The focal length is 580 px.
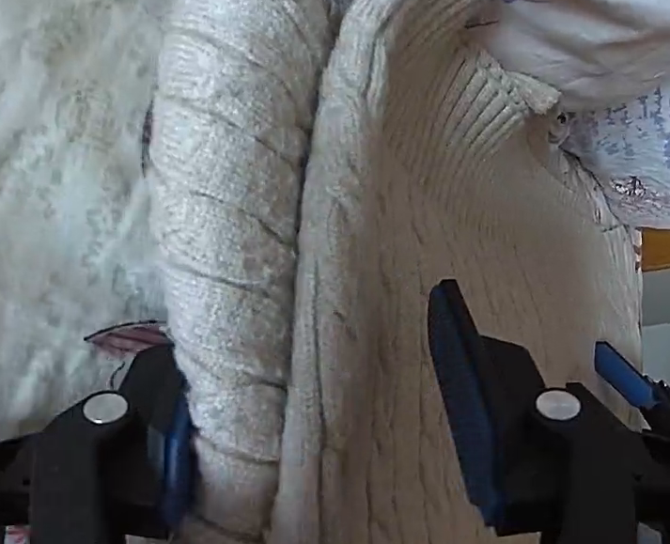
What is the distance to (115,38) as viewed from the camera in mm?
99

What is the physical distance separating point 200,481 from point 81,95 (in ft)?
0.226

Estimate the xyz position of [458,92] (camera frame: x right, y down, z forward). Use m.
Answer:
(0.040, -0.057, 0.178)

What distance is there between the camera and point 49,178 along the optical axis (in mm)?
89

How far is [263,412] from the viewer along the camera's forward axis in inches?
3.45

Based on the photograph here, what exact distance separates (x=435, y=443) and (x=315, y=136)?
0.093 m

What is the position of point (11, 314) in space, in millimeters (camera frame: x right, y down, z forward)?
(-52, 9, 84)

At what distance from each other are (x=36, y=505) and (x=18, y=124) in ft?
0.198

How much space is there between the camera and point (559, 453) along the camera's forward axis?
0.075 meters

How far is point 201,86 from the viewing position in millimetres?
88

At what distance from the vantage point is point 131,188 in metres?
0.103

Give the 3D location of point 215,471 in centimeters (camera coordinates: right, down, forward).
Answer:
(-1.8, 3.1, 8.2)

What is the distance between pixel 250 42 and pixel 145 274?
0.047 meters

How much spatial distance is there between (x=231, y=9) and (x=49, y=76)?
35 millimetres

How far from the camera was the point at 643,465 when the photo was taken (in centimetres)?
7.2

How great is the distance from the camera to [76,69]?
0.302 ft

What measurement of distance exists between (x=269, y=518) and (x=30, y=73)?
0.083 m

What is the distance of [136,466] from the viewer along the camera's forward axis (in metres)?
0.074

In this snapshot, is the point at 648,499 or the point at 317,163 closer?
the point at 648,499

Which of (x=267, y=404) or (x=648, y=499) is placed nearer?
(x=648, y=499)
